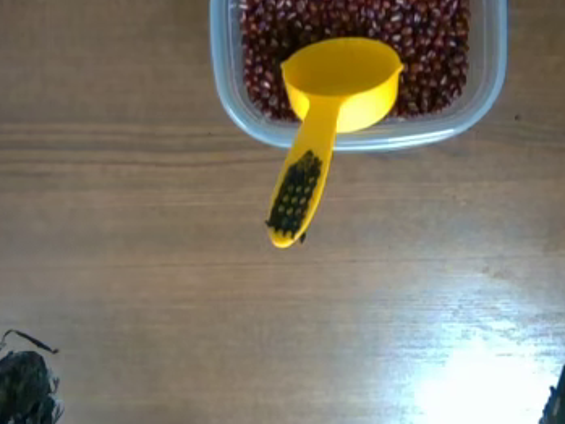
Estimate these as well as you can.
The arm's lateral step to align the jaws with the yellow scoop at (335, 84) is 1.4 cm right.
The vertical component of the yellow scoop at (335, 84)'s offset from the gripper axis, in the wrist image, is 0.8 cm up.
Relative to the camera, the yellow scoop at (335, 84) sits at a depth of 27.6 cm.
